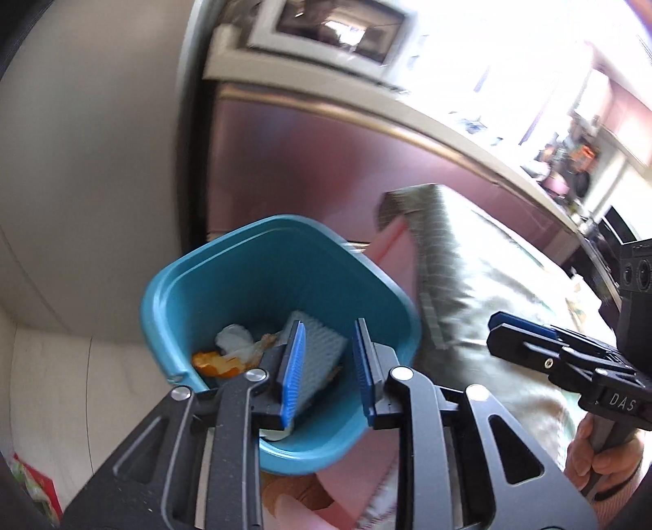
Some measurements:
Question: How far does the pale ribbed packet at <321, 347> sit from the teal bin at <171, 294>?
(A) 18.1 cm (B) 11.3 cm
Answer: (A) 18.1 cm

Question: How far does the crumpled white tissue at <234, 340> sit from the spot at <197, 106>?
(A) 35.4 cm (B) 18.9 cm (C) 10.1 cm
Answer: (A) 35.4 cm

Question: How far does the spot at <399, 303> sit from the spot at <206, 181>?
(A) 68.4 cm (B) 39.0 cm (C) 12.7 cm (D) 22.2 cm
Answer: (B) 39.0 cm

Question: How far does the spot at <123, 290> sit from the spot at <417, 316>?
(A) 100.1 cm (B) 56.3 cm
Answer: (B) 56.3 cm

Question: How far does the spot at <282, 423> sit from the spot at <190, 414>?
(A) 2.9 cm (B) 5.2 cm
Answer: (A) 2.9 cm

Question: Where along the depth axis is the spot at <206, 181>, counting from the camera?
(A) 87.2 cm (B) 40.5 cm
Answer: (B) 40.5 cm

